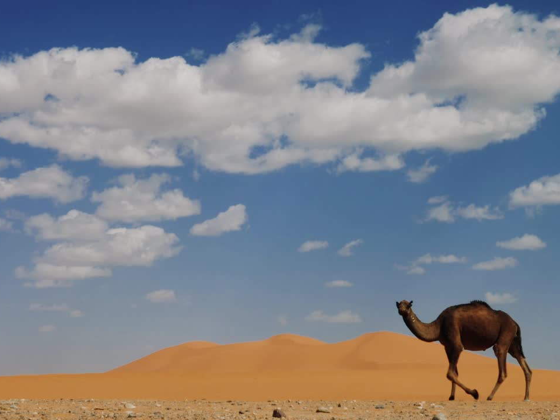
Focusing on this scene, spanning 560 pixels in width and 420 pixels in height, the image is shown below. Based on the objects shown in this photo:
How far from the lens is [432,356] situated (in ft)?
180

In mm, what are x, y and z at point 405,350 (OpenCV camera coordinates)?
(9446, 10593, 55669)

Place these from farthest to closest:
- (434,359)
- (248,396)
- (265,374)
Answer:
1. (434,359)
2. (265,374)
3. (248,396)

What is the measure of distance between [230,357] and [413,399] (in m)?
32.2

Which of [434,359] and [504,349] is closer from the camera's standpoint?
[504,349]

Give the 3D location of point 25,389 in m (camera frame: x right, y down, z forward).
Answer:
(-11.87, 8.39, 34.34)

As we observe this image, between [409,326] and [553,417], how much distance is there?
796cm

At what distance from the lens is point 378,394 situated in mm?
31704

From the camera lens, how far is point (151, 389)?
34.1 meters

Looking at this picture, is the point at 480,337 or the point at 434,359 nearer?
the point at 480,337

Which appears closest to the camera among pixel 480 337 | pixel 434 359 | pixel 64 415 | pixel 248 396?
pixel 64 415

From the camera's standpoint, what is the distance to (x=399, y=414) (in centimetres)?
1731

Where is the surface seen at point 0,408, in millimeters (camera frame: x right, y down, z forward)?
(-6957, 4928, 18314)

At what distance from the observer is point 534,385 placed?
37.5 metres

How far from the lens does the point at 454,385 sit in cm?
2394

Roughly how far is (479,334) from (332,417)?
32.3ft

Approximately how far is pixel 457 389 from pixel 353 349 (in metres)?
22.2

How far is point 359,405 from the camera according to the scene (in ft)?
68.7

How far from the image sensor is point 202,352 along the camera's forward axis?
60.0 metres

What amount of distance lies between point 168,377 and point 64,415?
73.2ft

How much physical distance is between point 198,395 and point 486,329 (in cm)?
1278

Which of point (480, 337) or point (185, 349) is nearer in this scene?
point (480, 337)

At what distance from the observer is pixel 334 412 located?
17.8 metres
